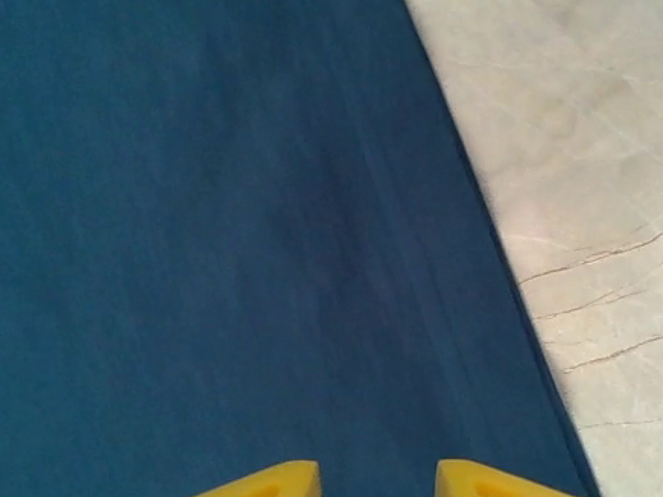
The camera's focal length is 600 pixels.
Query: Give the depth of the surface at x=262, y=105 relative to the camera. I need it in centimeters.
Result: ~18.5 centimeters
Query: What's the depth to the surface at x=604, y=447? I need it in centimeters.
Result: ~15.4 centimeters
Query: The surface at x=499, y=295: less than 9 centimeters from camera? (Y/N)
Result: N
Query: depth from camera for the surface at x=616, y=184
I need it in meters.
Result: ~0.148 meters
